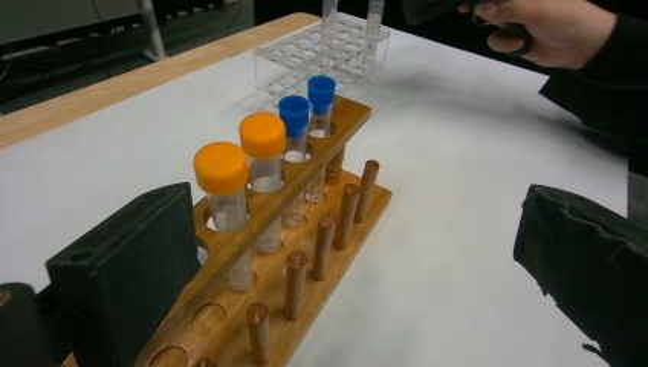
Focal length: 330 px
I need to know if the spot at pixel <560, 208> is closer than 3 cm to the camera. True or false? False
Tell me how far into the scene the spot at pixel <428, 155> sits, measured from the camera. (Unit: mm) 349 mm
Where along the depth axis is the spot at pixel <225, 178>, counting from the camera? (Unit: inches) 5.0 in
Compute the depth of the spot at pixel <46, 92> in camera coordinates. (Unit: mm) 1448 mm
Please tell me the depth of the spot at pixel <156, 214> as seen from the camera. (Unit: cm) 7.0 cm
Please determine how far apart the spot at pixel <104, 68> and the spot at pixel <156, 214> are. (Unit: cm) 197.2 cm
